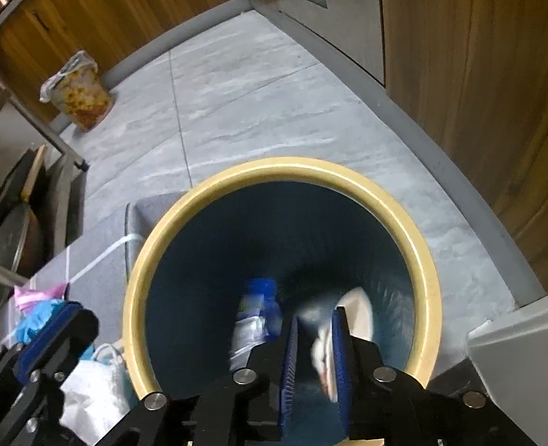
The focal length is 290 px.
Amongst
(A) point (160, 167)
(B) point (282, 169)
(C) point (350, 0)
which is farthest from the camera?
(A) point (160, 167)

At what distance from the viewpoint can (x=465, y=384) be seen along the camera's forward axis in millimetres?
318

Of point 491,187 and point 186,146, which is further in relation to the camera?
point 186,146

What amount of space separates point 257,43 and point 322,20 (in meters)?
0.447

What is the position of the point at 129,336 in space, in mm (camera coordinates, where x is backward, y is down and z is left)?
(-223, 95, 131)

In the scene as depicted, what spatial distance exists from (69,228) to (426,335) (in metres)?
0.997

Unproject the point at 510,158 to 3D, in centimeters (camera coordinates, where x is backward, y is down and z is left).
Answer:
(-25.1, -8.3, -26.6)

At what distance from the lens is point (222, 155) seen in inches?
26.73

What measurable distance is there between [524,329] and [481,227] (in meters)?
0.248

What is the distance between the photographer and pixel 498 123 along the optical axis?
0.246 m

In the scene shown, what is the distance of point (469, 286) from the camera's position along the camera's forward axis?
384 mm

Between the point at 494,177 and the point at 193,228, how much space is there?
0.363 meters

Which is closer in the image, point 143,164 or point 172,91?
point 143,164

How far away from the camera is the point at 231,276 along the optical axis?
12.97 inches

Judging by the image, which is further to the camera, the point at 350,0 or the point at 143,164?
the point at 143,164

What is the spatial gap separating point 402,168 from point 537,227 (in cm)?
30.3

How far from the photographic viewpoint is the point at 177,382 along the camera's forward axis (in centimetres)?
23.6

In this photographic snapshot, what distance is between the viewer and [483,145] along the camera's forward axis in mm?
292

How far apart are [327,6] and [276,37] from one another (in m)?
0.482

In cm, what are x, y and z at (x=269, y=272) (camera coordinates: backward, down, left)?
(-35.8, 6.1, 0.6)

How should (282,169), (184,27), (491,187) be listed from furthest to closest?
1. (184,27)
2. (491,187)
3. (282,169)

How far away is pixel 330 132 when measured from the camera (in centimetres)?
61.2

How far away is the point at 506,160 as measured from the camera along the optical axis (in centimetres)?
25.9
